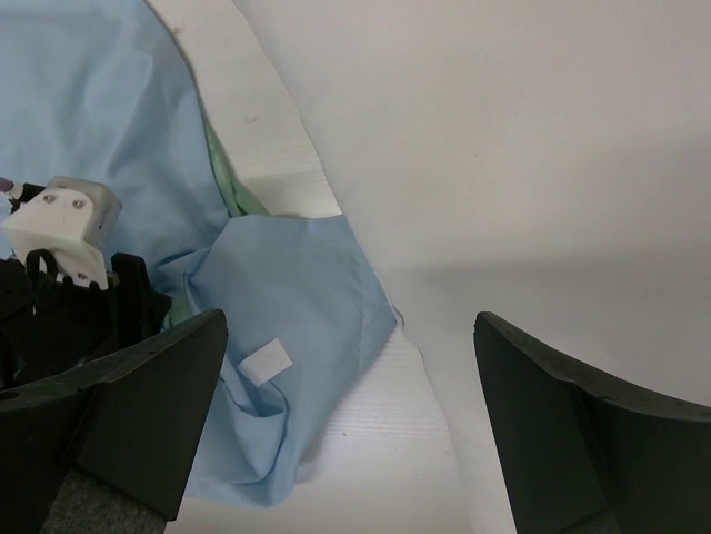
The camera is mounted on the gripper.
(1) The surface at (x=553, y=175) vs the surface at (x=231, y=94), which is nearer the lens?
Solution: the surface at (x=553, y=175)
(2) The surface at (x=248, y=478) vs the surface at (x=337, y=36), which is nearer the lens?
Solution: the surface at (x=337, y=36)
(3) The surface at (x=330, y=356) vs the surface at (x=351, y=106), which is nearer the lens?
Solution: the surface at (x=351, y=106)
